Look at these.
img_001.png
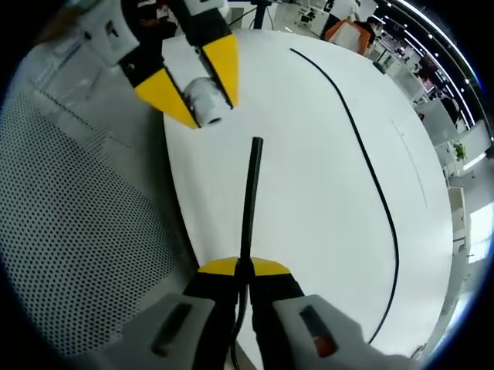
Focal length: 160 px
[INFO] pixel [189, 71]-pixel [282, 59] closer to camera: pixel [189, 71]
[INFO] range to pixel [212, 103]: 3.2 inches
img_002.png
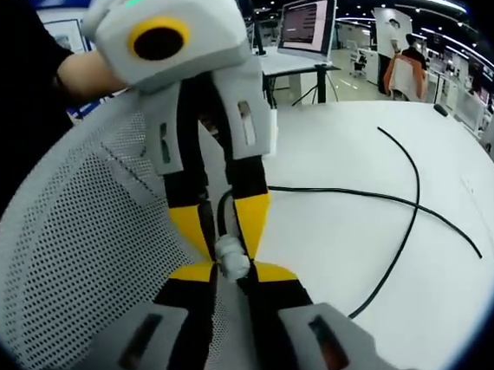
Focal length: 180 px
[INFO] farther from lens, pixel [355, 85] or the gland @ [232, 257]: pixel [355, 85]
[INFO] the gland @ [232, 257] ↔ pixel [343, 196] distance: 9.4 inches
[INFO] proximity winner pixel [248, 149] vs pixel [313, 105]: pixel [248, 149]
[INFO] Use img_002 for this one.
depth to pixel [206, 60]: 3.1 inches
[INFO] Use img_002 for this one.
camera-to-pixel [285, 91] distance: 110.6 inches
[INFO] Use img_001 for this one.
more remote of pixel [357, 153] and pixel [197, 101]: pixel [357, 153]
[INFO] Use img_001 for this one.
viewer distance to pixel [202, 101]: 3.2 inches
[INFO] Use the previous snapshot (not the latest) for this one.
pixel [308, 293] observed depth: 6.2 inches
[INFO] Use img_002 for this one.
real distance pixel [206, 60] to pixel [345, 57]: 246.1 inches
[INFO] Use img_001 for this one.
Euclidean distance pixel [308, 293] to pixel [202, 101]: 8.6 inches
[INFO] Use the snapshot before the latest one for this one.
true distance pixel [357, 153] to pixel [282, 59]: 10.7 inches
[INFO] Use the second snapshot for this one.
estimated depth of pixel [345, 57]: 156.7 inches
